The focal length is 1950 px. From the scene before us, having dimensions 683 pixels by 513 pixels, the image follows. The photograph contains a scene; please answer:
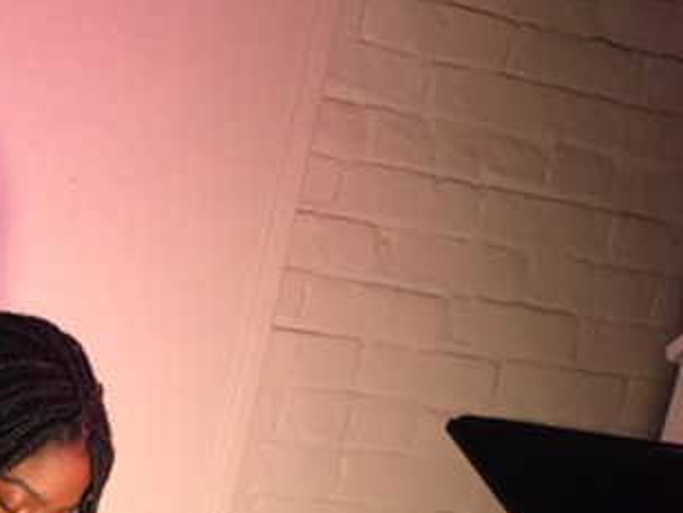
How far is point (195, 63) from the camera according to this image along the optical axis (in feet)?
9.10

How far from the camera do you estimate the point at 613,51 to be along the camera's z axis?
308 centimetres

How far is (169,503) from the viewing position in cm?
290

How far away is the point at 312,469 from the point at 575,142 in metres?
0.66

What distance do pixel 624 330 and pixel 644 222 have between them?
0.59ft

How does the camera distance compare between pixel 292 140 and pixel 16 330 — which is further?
pixel 292 140

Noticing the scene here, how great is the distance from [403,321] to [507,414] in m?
0.25

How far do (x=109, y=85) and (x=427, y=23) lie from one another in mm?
506

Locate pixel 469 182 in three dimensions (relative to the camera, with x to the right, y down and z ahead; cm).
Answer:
(20, -11, 302)

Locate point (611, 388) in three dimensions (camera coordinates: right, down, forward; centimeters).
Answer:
(44, 21, 319)

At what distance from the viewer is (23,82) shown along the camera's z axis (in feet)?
8.78

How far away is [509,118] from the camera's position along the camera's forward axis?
3023mm

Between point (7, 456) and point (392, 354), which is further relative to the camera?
point (392, 354)

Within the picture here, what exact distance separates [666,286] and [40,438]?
4.42ft

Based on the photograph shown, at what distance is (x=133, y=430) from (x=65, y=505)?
653 millimetres

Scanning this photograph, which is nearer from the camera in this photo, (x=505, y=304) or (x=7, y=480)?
(x=7, y=480)

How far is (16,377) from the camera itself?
7.22ft

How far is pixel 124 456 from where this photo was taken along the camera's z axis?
9.38ft

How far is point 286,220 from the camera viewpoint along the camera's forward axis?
113 inches

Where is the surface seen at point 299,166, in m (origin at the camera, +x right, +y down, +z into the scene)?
(-0.06, -0.13, 2.87)

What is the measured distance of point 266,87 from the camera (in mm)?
2825
